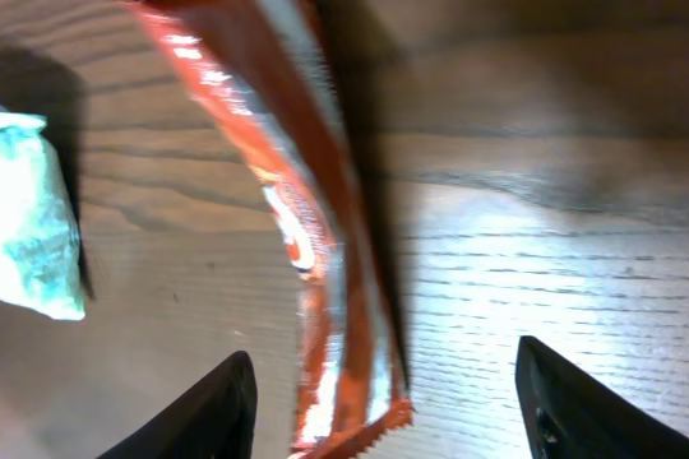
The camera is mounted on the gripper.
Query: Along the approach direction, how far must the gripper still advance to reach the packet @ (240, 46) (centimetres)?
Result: Still 3 cm.
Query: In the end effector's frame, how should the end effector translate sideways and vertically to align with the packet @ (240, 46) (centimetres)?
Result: Move 3 cm to the left and 7 cm up.
